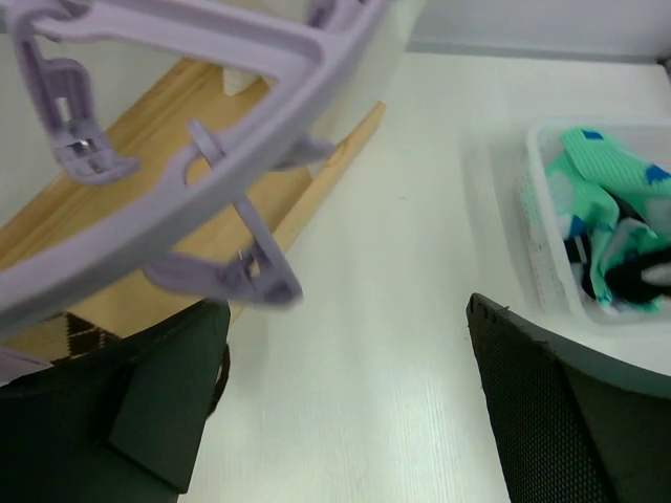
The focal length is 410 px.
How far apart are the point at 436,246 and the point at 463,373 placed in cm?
16.0

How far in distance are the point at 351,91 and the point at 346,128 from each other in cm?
6.6

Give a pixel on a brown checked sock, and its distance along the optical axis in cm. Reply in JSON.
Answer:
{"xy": [63, 333], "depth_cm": 41.3}

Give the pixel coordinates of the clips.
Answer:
(253,275)

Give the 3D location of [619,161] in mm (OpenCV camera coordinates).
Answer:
(312, -101, 454)

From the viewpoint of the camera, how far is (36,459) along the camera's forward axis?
6.2 cm

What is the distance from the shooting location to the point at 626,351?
53.0 cm

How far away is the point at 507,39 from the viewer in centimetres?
66.3

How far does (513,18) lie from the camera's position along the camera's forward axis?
62.2cm

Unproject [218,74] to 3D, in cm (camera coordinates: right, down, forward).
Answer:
(-16.2, -23.5, 53.9)

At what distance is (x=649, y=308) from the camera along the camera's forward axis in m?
0.45

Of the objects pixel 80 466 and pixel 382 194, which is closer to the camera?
pixel 80 466

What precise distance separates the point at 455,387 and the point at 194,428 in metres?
0.42

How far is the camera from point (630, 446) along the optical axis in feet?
0.20

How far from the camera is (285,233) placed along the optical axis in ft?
1.49

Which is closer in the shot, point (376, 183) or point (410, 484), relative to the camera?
point (410, 484)

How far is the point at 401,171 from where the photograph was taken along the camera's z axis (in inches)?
21.99

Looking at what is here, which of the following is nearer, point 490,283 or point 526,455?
point 526,455

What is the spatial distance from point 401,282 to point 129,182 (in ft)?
1.14
